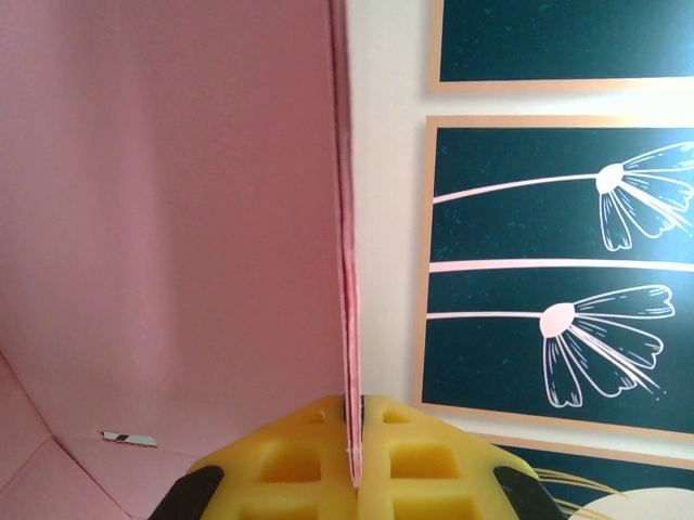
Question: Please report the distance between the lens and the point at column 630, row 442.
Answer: roughly 46 centimetres

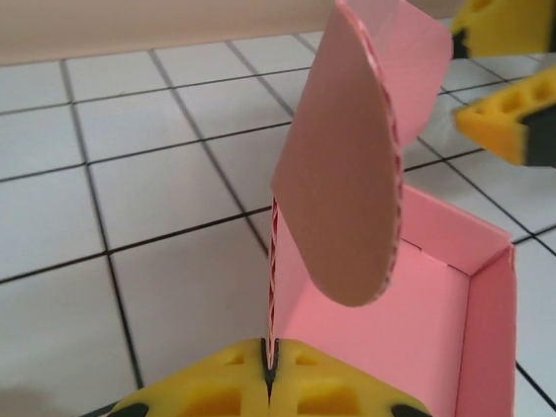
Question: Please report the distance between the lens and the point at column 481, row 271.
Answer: roughly 25 centimetres

